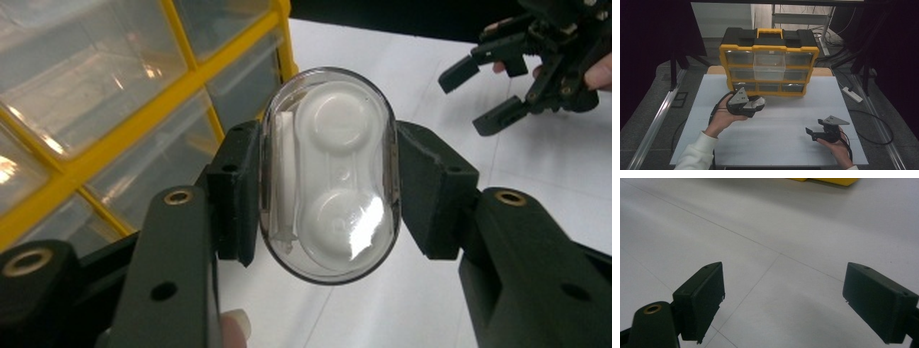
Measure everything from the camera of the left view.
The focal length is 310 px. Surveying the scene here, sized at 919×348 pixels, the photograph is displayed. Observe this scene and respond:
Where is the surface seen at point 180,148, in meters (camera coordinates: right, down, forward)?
(-0.107, -0.022, 0.268)

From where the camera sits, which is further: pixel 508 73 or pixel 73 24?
pixel 508 73

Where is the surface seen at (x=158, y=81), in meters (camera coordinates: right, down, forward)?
(-0.109, -0.068, 0.230)

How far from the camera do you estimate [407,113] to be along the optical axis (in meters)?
0.380

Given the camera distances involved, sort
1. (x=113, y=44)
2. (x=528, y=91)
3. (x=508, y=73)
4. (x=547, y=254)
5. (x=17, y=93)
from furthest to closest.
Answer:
(x=508, y=73), (x=528, y=91), (x=113, y=44), (x=17, y=93), (x=547, y=254)

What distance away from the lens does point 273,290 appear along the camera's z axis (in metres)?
0.250

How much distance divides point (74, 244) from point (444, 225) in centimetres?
22.7

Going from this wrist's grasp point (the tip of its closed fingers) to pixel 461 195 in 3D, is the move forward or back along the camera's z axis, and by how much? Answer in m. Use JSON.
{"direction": "back", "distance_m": 0.026}

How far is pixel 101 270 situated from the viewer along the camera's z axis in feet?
0.233

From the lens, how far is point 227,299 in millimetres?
248

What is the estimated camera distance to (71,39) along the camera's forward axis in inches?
6.82

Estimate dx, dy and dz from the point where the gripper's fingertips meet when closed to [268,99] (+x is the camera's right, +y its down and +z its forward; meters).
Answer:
(-0.049, -0.083, 0.260)

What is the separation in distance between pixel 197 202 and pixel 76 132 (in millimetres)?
165

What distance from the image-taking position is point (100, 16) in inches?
7.16

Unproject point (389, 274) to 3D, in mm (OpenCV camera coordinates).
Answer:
(67, 80, 251)

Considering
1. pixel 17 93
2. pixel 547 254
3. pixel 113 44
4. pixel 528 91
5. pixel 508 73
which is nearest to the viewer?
pixel 547 254

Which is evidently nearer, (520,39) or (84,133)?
(84,133)

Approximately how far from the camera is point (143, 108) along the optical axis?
0.734ft

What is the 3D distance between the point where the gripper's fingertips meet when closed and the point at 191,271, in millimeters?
61

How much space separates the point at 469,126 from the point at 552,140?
82 mm

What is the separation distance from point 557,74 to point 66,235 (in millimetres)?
390

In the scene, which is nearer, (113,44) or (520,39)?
(113,44)

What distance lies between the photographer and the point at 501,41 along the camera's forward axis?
31.1 cm

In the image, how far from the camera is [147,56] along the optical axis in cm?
21.7

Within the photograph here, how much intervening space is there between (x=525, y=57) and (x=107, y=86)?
0.502 meters

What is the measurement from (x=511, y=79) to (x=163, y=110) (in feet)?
1.386

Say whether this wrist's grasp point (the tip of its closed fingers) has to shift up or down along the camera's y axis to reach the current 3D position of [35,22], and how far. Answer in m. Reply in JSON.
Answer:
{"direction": "up", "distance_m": 0.071}
